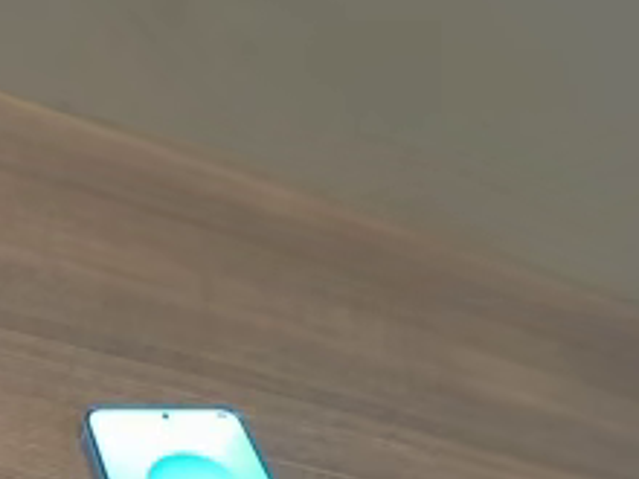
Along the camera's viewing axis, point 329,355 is 19 in out.
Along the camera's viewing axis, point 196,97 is 24 in out.
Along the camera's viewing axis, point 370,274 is 23 in out.
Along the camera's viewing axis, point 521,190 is 26 in out.
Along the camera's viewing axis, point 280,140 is 24 in out.
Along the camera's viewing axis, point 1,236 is 18 in out.
